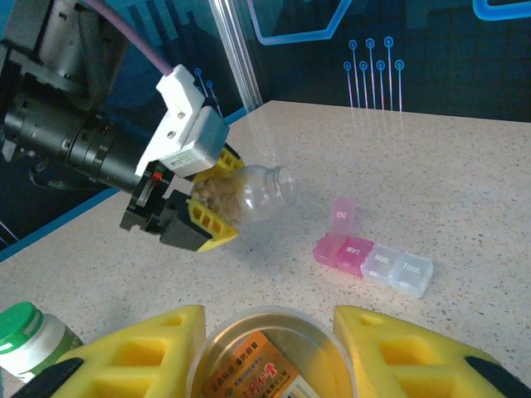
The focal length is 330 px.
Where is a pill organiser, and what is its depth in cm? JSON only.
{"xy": [386, 265], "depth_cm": 30.9}
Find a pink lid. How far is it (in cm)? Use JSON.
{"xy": [342, 211], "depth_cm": 36.3}
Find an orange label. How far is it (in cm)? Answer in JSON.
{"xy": [257, 371], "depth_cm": 7.3}
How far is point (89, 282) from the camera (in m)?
0.456
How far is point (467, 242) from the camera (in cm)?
33.2
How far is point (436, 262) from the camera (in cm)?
32.4
